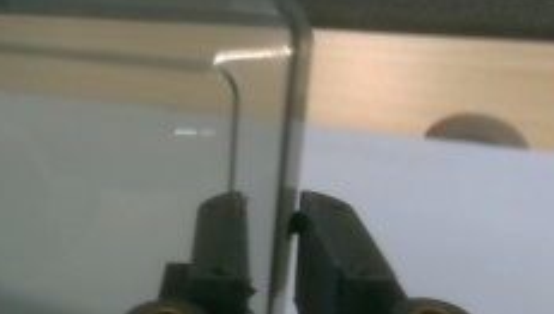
Guess how far the surface at (548, 310) is from the lens. Answer in cm. Just the number.
Answer:
19.9
So how far away from us is the surface at (524, 281) in this picture, in cm? Just the number.
Answer:
20.7
Can you tell me which is farther away, the surface at (425, 236) or the surface at (492, 5)?
Answer:
surface at (492, 5)
which one closer to camera, the surface at (394, 3) or the surface at (437, 39)?
Answer:
surface at (437, 39)
How far away does the surface at (538, 250) sit from the point where this was shot, in cm? Just the number.
Answer:
21.5
